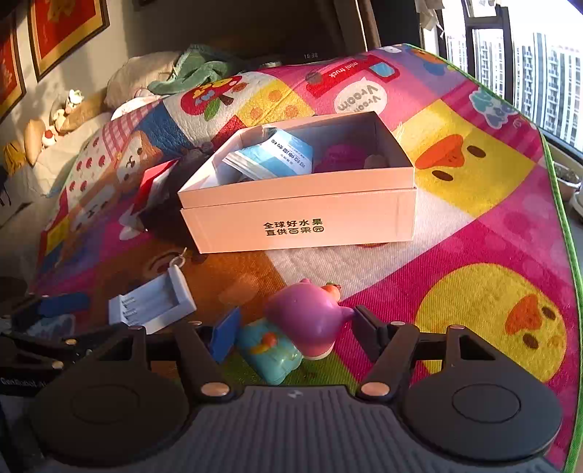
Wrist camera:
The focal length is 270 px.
Pixel [116, 278] to the colourful mat at [474, 277], how far (cm)? Tell me briefly.
Close to 34.7 cm.
Give the depth of the green cloth at [193, 69] relative to the camera. Report lengths in cm. Tell me briefly.
Maybe 80.7 cm.
Is the blue packet at [273, 156] located more distant from the camera compared to the pale open box at [298, 214]? Answer yes or no.
yes
From the camera's point of view, is the colourful mat at [474, 277] more than 33 cm away? Answer yes or no.
no
Please tell me whether pixel [297, 153] or pixel [297, 353] is farther from the camera. Answer in a sentence.
Pixel [297, 153] sits farther back.
am i right that pixel [449, 45] is further from camera than pixel [360, 222]
Answer yes or no.
yes
Which is the far one, pixel [319, 308] or pixel [465, 198]? Answer in a sentence.
I'd go with pixel [465, 198].
